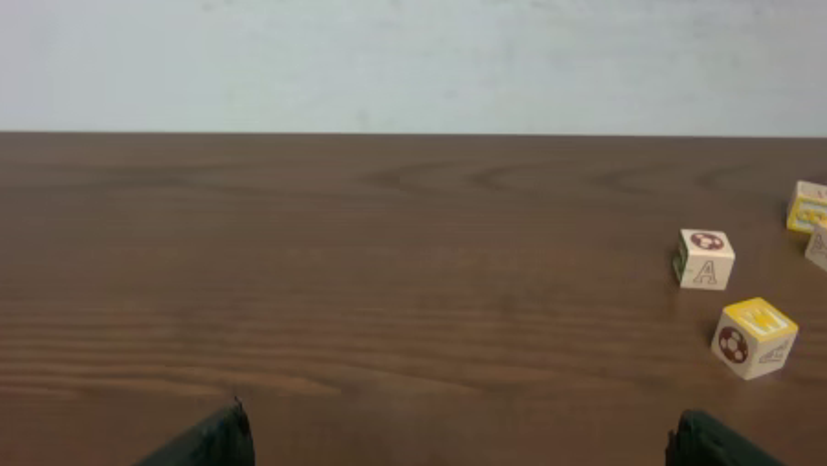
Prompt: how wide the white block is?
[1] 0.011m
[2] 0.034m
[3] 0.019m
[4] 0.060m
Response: 2

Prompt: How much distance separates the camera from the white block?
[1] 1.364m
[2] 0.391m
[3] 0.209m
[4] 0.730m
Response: 2

